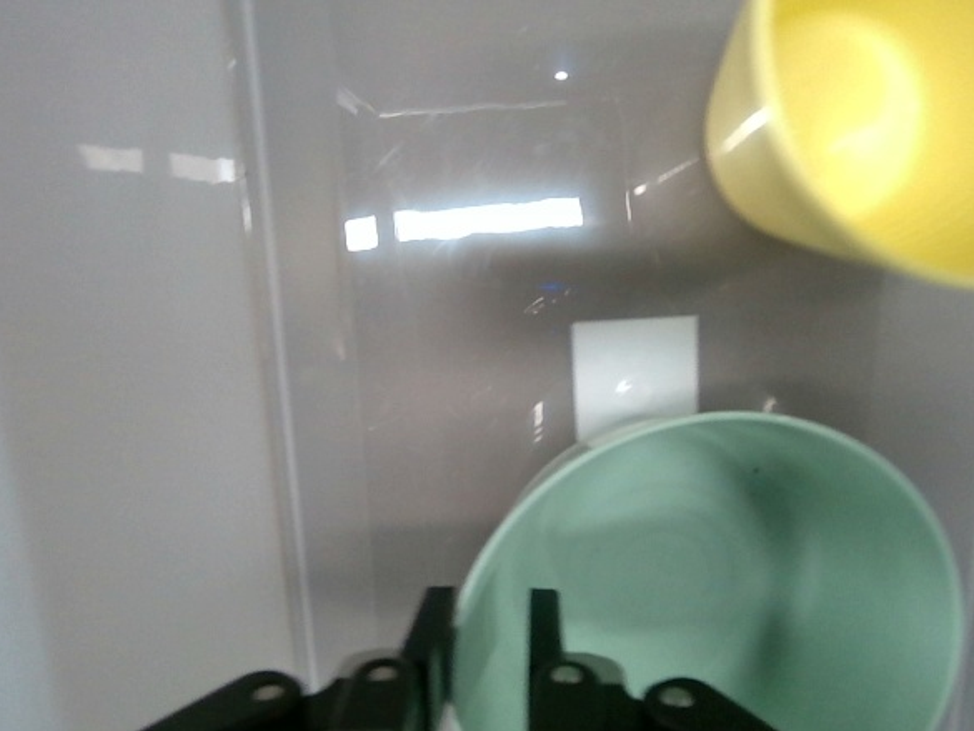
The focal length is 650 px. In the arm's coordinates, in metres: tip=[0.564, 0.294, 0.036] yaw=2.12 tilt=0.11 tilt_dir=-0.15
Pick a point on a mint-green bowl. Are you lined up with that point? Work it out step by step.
Mint-green bowl: pixel (746, 553)
Where the gripper would land: (490, 650)
Gap right in the picture ≈ 0.072 m
Gap up in the picture ≈ 0.013 m
Picture right, in the arm's axes = (cos(yaw), sin(yaw)) = (cos(2.12), sin(2.12)) = (-0.522, 0.853)
Picture up, in the arm's axes = (-sin(yaw), cos(yaw)) = (-0.853, -0.522)
Move = gap right × picture right + gap up × picture up = 0.072 × (-0.522, 0.853) + 0.013 × (-0.853, -0.522) = (-0.049, 0.055) m
Goal = tip + move = (0.564, 0.294) + (-0.049, 0.055) = (0.515, 0.349) m
Length of the move = √((-0.049)² + 0.055²) = 0.074 m
Lined up (within 0.02 m)? 0.074 ≥ 0.02, so no
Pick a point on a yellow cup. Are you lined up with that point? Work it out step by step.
Yellow cup: pixel (883, 132)
Where the gripper would land: (490, 650)
Gap right in the picture ≈ 0.104 m
Gap up in the picture ≈ 0.129 m
Picture right, in the arm's axes = (cos(yaw), sin(yaw)) = (cos(2.12), sin(2.12)) = (-0.522, 0.853)
Picture up, in the arm's axes = (-sin(yaw), cos(yaw)) = (-0.853, -0.522)
Move = gap right × picture right + gap up × picture up = 0.104 × (-0.522, 0.853) + 0.129 × (-0.853, -0.522) = (-0.164, 0.021) m
Goal = tip + move = (0.564, 0.294) + (-0.164, 0.021) = (0.400, 0.315) m
Length of the move = √((-0.164)² + 0.021²) = 0.165 m
Lined up (within 0.02 m)? 0.165 ≥ 0.02, so no
